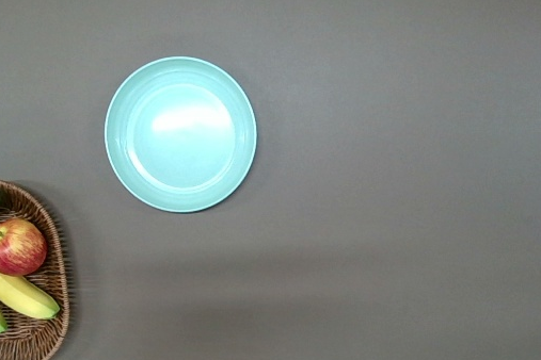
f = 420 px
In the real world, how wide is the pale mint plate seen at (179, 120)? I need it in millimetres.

198 mm

